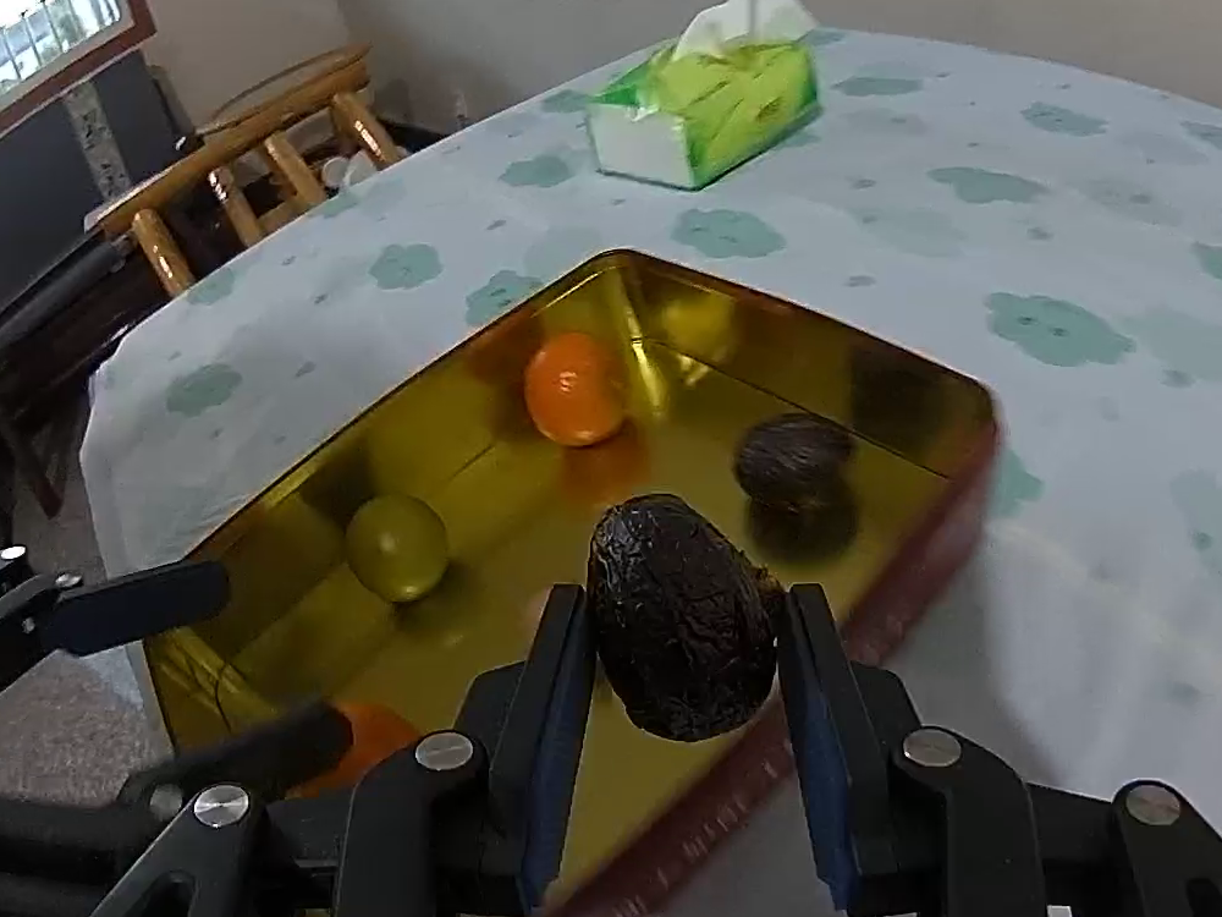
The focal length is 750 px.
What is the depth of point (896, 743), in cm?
7.7
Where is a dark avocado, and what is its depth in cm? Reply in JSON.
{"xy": [683, 619], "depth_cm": 10.6}
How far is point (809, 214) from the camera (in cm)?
39.3
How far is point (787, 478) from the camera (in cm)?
22.9
